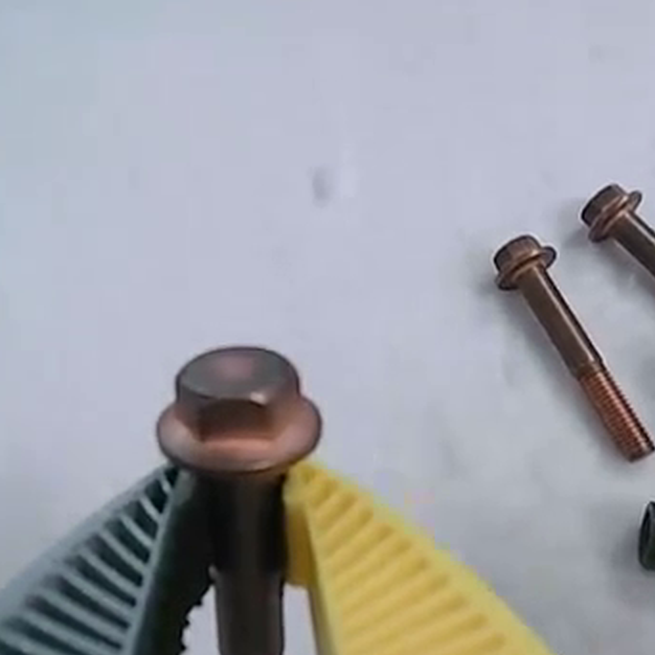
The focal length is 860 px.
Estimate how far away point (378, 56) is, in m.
0.315
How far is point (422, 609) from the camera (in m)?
0.094
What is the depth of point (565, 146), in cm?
28.4
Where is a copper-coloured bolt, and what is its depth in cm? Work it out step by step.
Position in the image: (521, 261)
Edge pixels: (511, 240), (622, 455)
Apparent size = sqrt((622 - 511)**2 + (455 - 240)**2) = 242 px
True size ~ 7.0 cm
Depth = focal length * true size / apparent size = 860 * 7.0 / 242 = 24.9 cm
